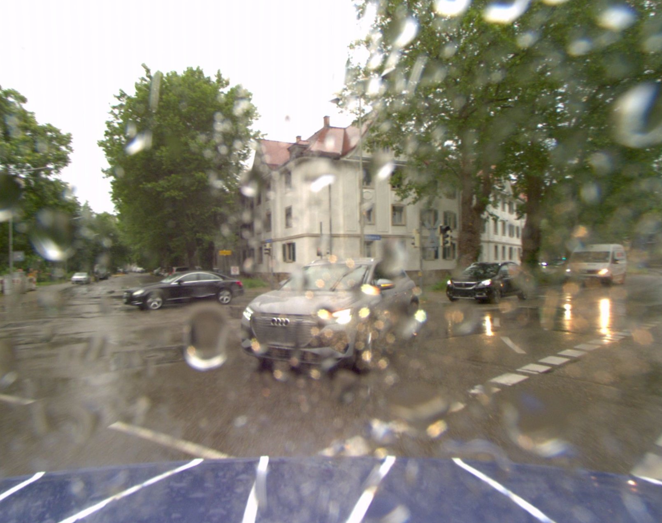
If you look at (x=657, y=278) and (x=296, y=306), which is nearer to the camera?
(x=296, y=306)

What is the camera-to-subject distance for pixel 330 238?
30177mm

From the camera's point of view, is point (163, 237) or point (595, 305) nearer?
point (595, 305)

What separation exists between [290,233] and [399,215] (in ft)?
35.9

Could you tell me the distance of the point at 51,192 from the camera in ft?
83.9

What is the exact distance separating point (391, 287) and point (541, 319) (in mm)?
23491

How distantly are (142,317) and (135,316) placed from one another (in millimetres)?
325

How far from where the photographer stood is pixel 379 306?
5.98 meters

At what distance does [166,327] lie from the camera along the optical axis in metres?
9.55

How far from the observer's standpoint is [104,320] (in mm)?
10995

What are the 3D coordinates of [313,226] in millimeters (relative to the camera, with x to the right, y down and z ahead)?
(-1657, -2694, 29463)

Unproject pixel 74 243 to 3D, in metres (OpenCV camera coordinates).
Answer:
(-45.47, -3.29, 59.33)

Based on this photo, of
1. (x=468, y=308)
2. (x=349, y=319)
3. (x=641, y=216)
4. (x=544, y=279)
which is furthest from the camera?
(x=641, y=216)

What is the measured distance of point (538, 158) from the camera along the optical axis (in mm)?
21196

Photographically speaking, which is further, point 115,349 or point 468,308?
point 468,308

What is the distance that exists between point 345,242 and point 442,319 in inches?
771

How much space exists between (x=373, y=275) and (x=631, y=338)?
603 centimetres

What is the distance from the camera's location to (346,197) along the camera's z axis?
30.6m

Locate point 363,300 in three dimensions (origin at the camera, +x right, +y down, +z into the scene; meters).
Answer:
(0.42, 0.58, 5.69)

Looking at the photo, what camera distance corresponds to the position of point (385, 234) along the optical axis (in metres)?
32.5

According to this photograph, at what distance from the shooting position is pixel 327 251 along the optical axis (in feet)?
83.7

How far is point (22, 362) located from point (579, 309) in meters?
27.5

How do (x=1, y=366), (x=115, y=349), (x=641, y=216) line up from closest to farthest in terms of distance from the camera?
(x=1, y=366) → (x=115, y=349) → (x=641, y=216)
